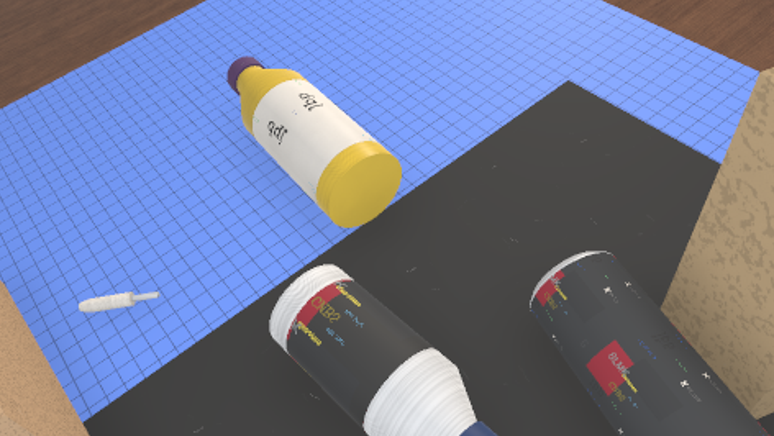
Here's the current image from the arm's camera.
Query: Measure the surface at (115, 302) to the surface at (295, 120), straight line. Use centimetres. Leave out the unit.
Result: 16.7
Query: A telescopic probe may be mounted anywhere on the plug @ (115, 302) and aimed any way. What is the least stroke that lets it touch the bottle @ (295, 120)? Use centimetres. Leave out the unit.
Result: 11.6
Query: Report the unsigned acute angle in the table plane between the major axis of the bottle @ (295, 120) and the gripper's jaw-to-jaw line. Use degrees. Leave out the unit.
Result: 56
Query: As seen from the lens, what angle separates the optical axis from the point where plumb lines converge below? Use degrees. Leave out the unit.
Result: 39
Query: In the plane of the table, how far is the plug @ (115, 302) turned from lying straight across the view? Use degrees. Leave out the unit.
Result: 7
